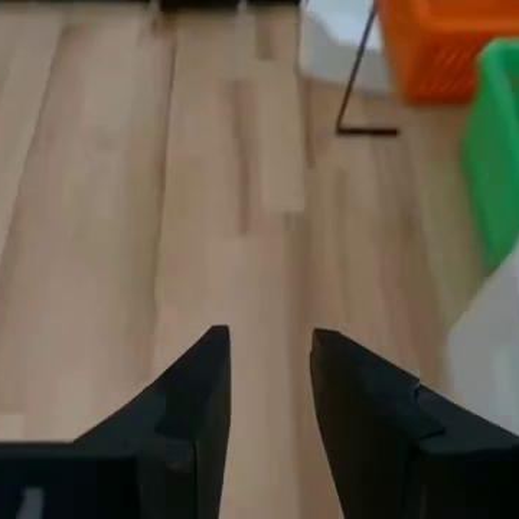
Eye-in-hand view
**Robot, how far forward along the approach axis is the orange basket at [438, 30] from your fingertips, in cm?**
17.7

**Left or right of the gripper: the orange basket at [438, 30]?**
right

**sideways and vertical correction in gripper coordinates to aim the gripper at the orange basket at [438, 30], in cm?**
right 9.7, up 8.4

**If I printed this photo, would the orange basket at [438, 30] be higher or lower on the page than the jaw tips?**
higher

